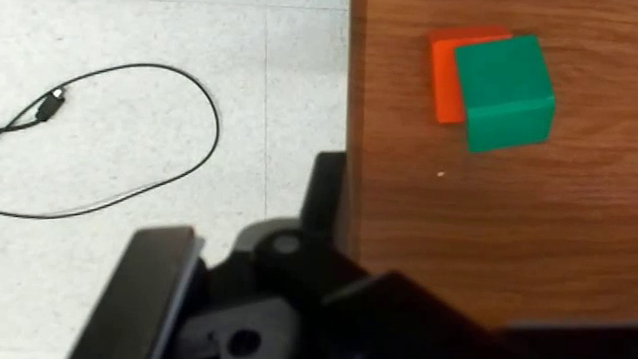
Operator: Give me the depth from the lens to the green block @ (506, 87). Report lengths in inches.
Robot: Roughly 8.9 in from the viewpoint.
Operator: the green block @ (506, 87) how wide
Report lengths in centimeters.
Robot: Somewhere near 3.0 cm.
